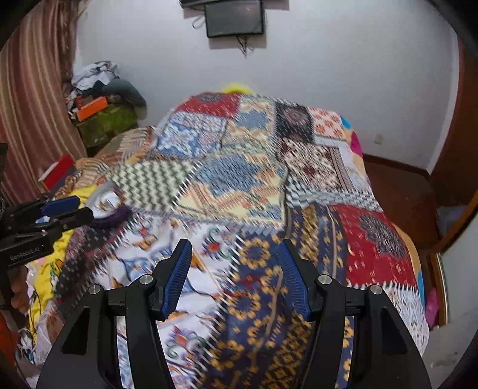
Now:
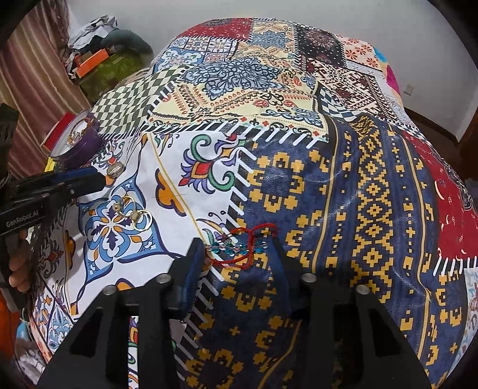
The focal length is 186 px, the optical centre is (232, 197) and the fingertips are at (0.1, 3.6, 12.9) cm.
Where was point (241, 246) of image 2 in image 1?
[237, 287]
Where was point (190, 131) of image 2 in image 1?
[206, 224]
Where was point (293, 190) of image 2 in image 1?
[264, 257]
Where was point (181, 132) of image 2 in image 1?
[201, 224]
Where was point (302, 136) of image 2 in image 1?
[268, 228]
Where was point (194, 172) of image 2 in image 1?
[209, 248]
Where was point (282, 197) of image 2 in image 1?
[258, 261]
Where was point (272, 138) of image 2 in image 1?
[252, 230]
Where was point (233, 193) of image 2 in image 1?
[232, 259]
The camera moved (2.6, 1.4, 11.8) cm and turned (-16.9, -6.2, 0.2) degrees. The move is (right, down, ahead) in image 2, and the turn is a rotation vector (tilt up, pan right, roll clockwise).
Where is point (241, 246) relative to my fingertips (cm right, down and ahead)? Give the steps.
In image 1: (237, 287)
Lens distortion: too large to triangulate
Depth by eye ≈ 11.9 cm
Right of the camera = (x - centre x) * depth / focal length = (241 - 232) * 11.9 / 186 = 0.6 cm
Down from the camera = (y - centre y) * depth / focal length = (246 - 197) * 11.9 / 186 = 3.1 cm
Offset = (right, down, depth) - fingertips = (0.6, 3.1, 11.9) - (0.1, 3.6, 12.9) = (0.5, -0.5, -1.0) cm
Would the fingertips close on that exact spot? yes
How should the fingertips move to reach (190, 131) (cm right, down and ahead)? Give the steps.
In image 1: (206, 224)
Lens distortion: too large to triangulate
Depth by eye ≈ 14.0 cm
Right of the camera ≈ -3.4 cm
Down from the camera ≈ -5.3 cm
Offset = (right, down, depth) - fingertips = (-3.4, -5.3, 14.0) - (0.1, 3.6, 12.9) = (-3.5, -8.9, 1.1) cm
Would the fingertips close on that exact spot? no
